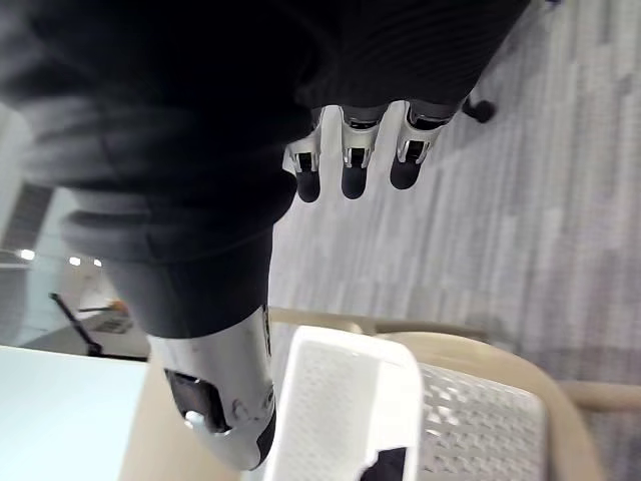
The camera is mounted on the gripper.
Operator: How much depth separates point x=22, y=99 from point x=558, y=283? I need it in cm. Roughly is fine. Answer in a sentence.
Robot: Point x=558, y=283 is 60 cm farther back.
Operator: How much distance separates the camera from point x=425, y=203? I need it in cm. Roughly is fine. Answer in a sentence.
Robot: Point x=425, y=203 sits about 110 cm away.
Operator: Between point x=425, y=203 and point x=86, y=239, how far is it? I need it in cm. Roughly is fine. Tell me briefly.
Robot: Approximately 116 cm.
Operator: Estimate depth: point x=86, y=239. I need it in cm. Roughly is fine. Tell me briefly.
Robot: 5 cm.
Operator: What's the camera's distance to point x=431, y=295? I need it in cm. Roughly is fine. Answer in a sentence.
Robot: Its depth is about 97 cm.
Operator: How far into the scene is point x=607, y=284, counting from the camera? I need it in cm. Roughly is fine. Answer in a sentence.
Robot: It's roughly 55 cm from the lens.
